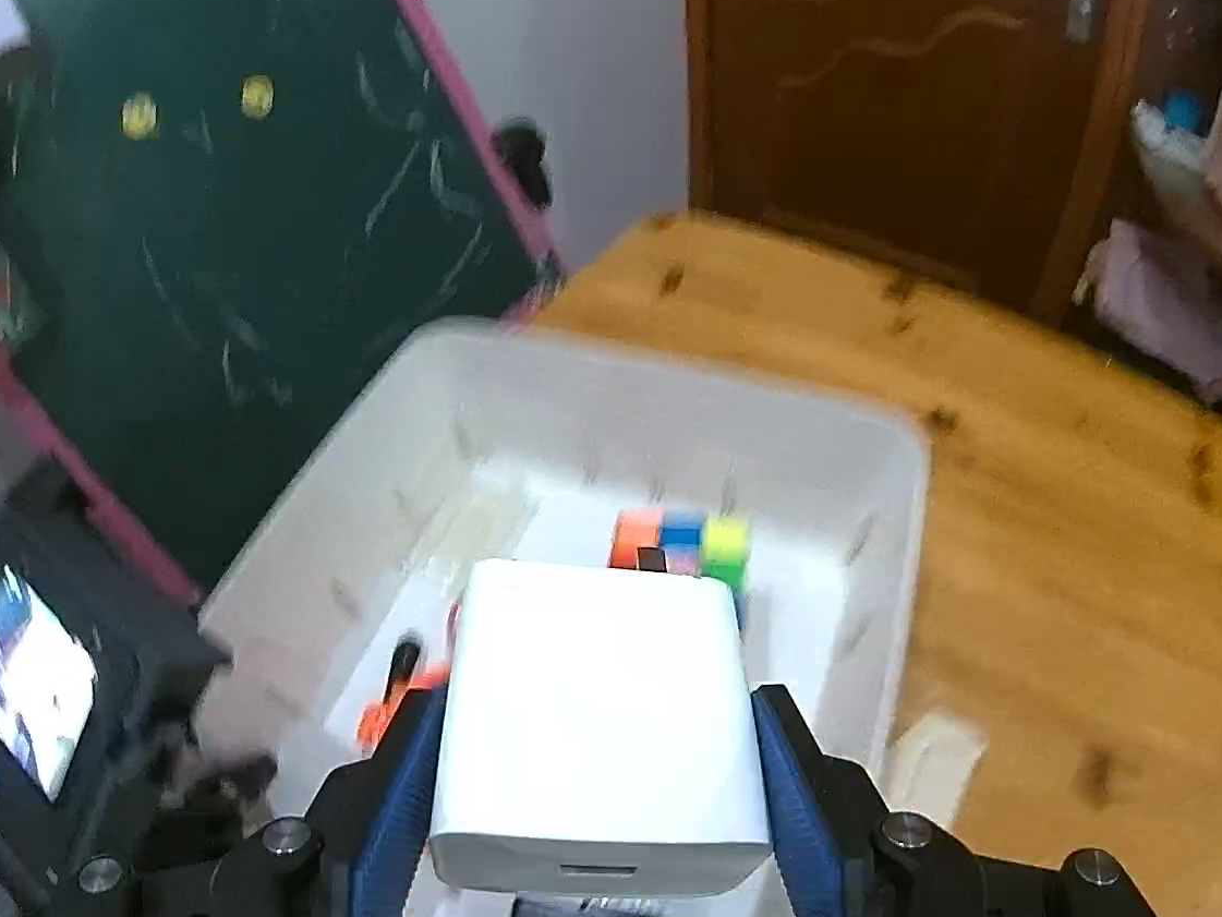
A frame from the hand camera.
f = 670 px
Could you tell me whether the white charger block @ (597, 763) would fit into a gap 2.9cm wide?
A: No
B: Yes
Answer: A
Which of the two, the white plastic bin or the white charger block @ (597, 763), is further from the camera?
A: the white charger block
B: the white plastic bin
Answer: B
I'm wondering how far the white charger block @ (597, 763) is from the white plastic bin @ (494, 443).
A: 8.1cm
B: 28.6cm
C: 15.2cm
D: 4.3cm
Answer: B
